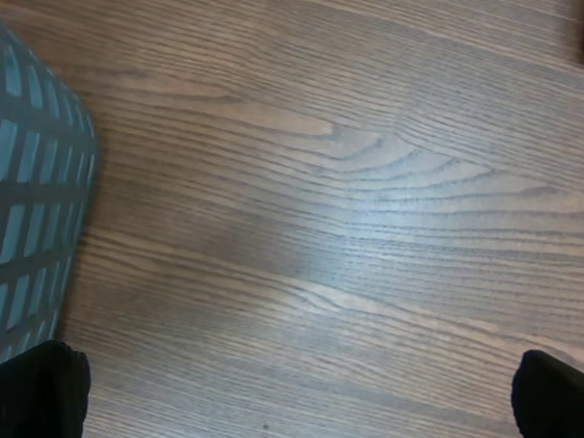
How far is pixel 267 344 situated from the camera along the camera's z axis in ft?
1.160

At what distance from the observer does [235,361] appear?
1.158 feet

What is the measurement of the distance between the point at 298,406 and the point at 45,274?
8.17 inches

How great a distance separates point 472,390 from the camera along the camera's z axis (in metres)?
0.362

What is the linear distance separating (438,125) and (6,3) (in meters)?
0.342

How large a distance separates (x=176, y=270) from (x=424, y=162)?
0.209m

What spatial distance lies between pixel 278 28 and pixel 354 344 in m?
0.251

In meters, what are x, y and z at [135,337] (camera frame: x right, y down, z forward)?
(-0.119, 0.090, 0.349)

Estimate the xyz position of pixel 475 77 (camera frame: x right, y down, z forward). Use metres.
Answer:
(0.145, -0.112, 0.355)

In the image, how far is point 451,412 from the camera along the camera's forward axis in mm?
362

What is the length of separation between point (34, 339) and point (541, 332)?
0.364 metres

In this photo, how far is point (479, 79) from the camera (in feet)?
1.166

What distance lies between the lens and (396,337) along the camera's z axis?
35.8 cm

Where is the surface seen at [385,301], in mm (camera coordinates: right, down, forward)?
(73, 64, 357)

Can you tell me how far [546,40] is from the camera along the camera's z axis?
357mm

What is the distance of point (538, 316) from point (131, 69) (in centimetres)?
37.3

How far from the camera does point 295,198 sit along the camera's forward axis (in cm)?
35.1

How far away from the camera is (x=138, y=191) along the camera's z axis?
346 mm
